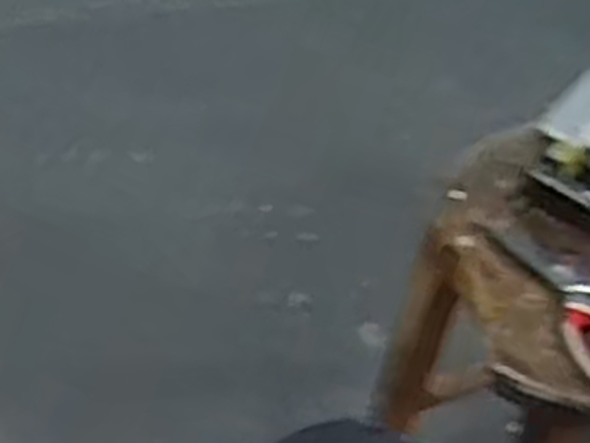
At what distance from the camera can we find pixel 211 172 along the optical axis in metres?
1.573

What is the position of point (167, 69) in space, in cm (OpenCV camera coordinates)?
(-16.8, -20.1, 161.0)

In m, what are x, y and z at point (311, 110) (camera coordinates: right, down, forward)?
(0.022, -0.143, 1.554)

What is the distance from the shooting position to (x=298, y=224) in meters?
1.422

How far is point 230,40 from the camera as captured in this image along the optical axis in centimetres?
156.8

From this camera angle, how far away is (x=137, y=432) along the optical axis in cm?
135.8

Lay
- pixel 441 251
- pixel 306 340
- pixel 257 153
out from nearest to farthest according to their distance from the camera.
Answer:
1. pixel 441 251
2. pixel 306 340
3. pixel 257 153

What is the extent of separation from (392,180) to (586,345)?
2.753 ft

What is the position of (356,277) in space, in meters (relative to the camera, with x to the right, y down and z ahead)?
(0.070, 0.063, 1.352)

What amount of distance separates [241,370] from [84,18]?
556 millimetres

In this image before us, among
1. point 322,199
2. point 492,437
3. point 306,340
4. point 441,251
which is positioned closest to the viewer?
point 441,251

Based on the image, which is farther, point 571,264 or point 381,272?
point 381,272

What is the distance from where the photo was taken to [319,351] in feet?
4.356

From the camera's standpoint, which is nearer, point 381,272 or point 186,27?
point 381,272

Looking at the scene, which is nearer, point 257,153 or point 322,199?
point 322,199

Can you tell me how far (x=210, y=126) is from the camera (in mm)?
1635

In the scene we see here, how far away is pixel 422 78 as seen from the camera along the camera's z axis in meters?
1.489

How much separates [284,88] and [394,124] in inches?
6.09

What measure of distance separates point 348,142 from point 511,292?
785 mm

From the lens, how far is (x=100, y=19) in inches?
63.59

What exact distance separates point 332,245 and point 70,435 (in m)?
0.368

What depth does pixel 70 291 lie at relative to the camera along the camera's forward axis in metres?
1.305

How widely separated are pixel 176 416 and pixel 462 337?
43.0 centimetres
